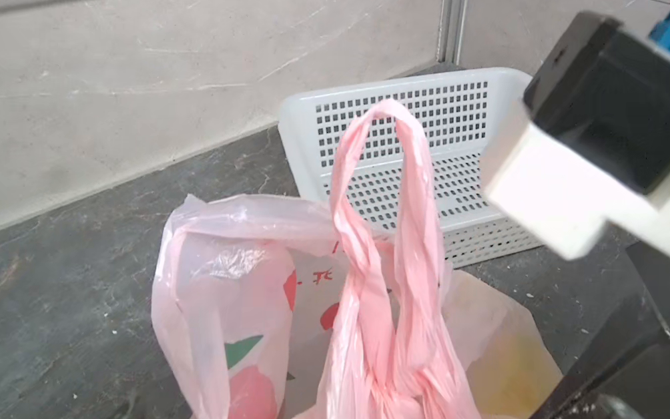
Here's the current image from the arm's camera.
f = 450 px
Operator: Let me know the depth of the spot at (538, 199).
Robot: Roughly 0.092m
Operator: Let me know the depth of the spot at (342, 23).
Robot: Roughly 0.745m
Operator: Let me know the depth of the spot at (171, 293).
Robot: Roughly 0.184m
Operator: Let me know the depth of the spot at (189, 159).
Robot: Roughly 0.634m
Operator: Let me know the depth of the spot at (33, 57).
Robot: Roughly 0.516m
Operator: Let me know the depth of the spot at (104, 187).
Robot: Roughly 0.596m
